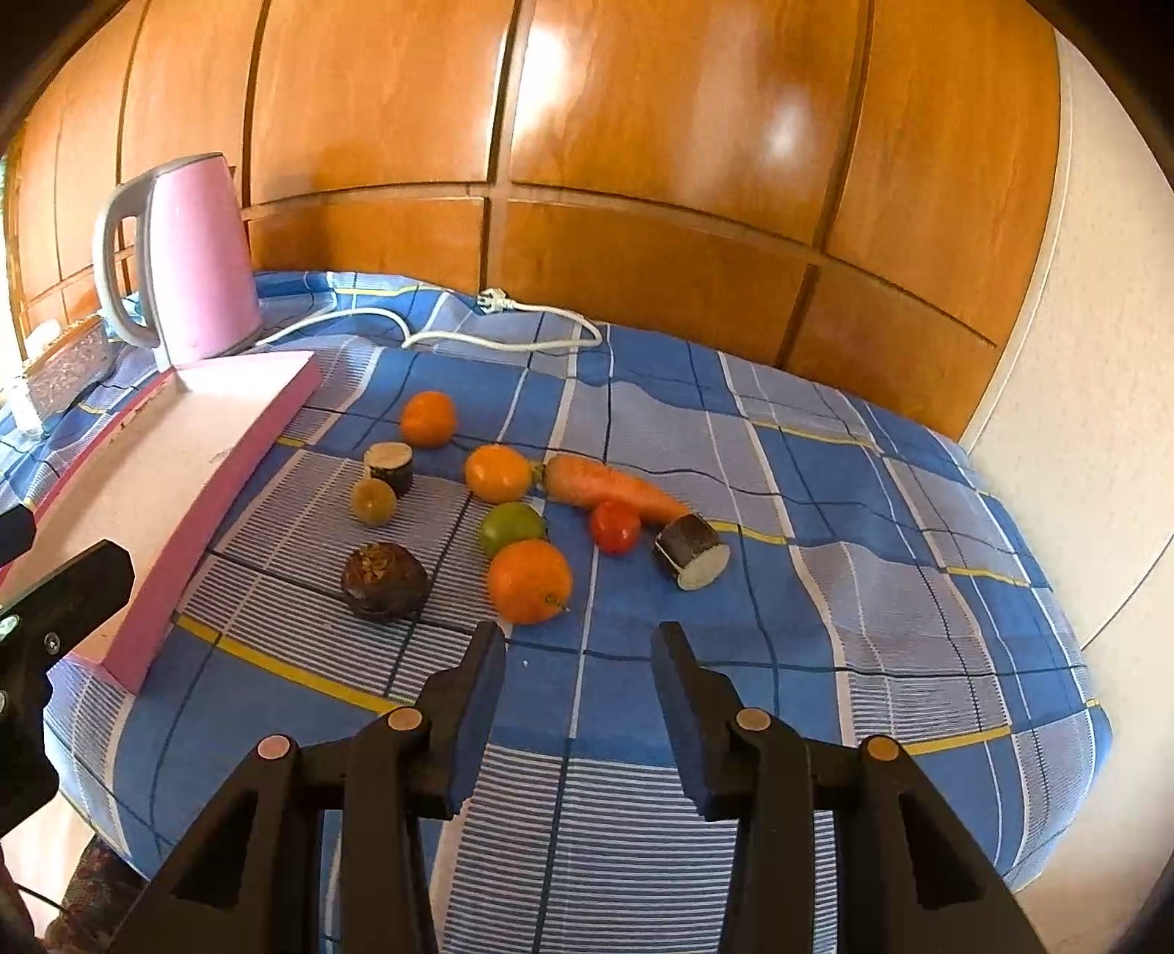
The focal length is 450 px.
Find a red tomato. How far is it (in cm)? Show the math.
Position in the image: (615, 525)
Edge pixels: (603, 502), (628, 551)
Size in the image = sqrt((628 - 603)^2 + (551 - 502)^2) = 55 px
True size ≈ 3.0 cm
Depth = focal length * true size / size in the image = 450 * 3.0 / 55 = 24.5 cm
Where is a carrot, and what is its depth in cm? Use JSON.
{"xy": [613, 488], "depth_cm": 26.0}
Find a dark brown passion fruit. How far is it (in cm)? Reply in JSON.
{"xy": [384, 582], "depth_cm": 18.5}
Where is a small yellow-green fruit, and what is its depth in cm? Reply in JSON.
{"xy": [373, 501], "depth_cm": 22.6}
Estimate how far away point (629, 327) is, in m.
0.495
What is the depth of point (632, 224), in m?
0.435
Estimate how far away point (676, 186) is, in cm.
39.7
